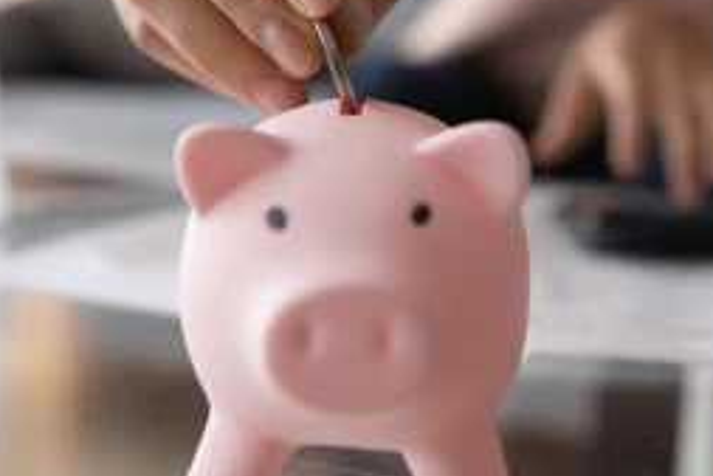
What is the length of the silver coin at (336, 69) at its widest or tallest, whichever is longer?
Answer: 2.2 centimetres.
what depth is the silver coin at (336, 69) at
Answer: 34.3 centimetres.
